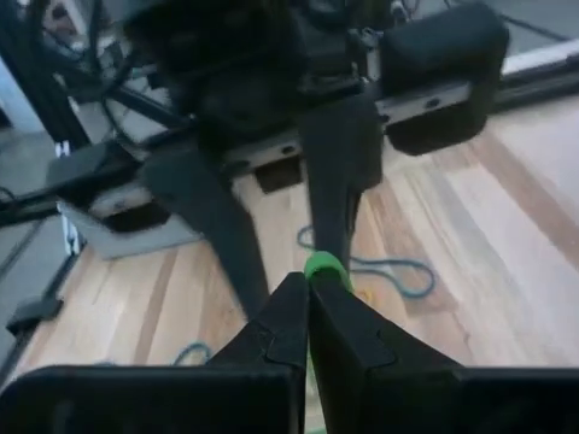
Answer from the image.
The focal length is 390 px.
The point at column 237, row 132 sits 15.6 cm from the camera.
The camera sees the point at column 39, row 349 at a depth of 36.8 cm.
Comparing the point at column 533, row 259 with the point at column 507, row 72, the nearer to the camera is the point at column 533, row 259.
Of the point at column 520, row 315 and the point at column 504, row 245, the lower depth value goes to the point at column 520, row 315.
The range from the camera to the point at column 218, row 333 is 33.6 cm.
